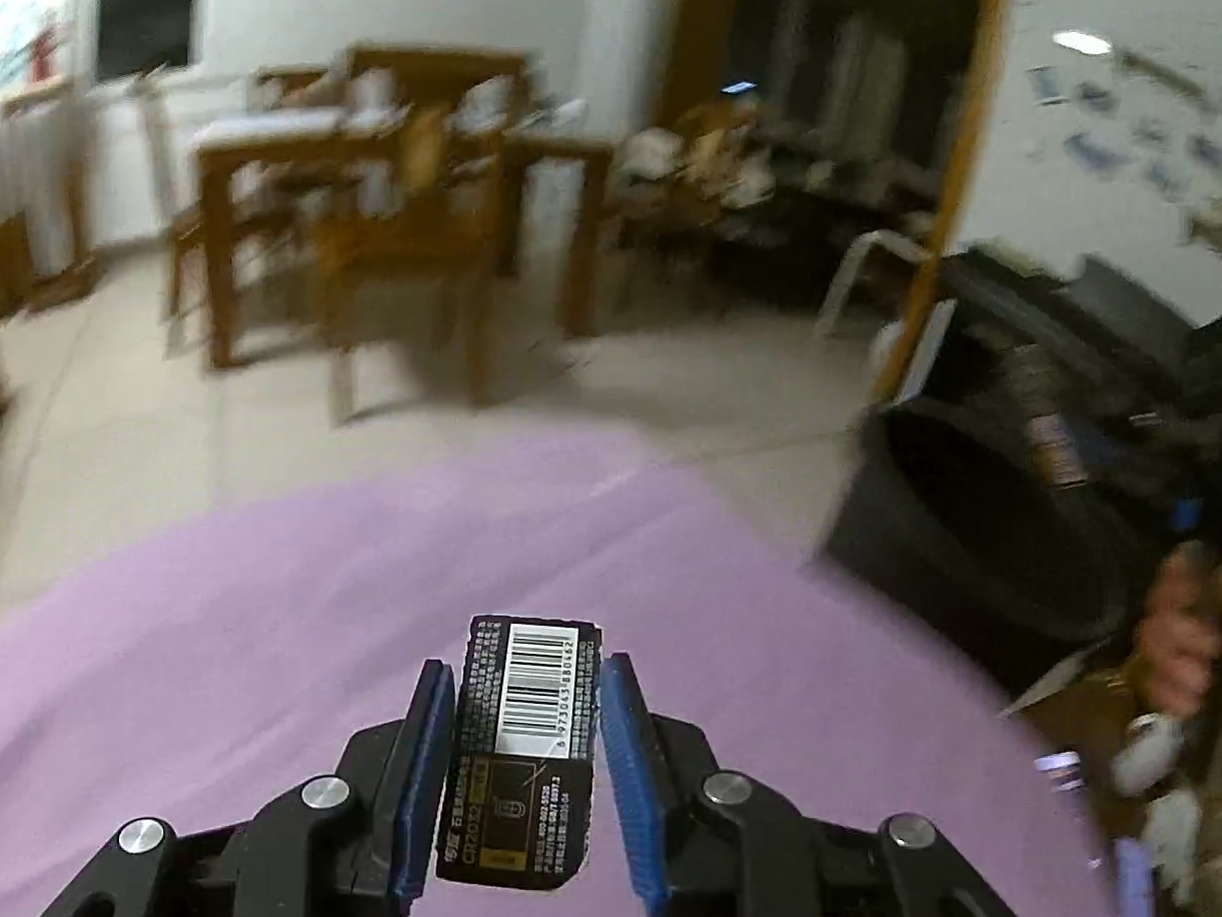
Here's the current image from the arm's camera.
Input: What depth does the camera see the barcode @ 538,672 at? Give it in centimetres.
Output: About 12.1 centimetres.
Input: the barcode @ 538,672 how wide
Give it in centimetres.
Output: About 1.4 centimetres.
